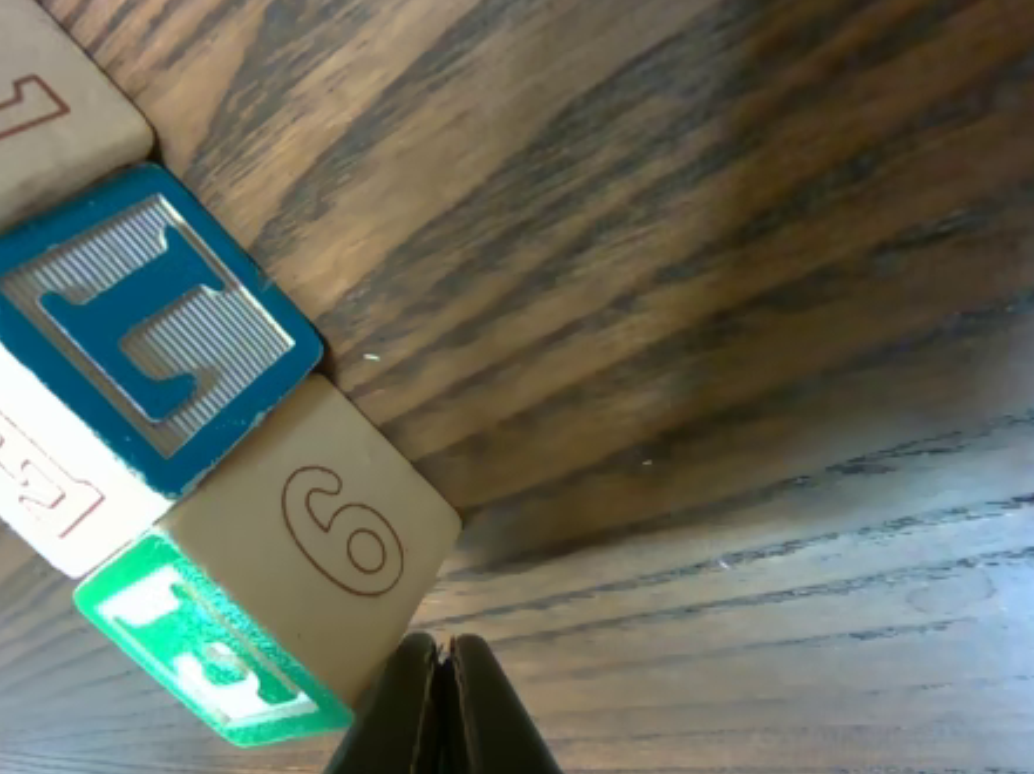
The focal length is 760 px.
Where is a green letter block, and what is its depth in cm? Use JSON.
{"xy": [151, 599], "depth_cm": 8.4}
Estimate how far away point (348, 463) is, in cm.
9.3
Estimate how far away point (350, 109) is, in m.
0.074
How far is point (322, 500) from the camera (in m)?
0.089
